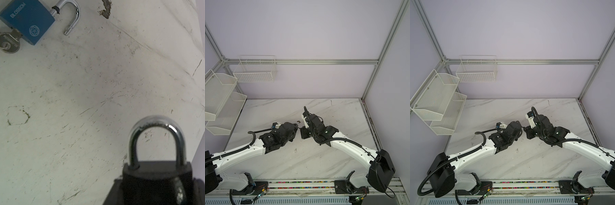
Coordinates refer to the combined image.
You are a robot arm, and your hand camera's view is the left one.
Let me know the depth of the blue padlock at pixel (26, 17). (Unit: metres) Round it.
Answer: About 0.21 metres.
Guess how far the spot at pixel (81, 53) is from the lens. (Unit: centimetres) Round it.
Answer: About 28 centimetres.
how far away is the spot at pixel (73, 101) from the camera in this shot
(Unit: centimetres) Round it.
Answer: About 29 centimetres.
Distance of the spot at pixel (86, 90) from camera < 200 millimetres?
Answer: No.
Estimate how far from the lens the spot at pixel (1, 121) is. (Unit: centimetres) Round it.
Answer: About 24 centimetres.
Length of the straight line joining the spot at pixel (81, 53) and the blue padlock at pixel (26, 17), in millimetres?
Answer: About 79 millimetres.
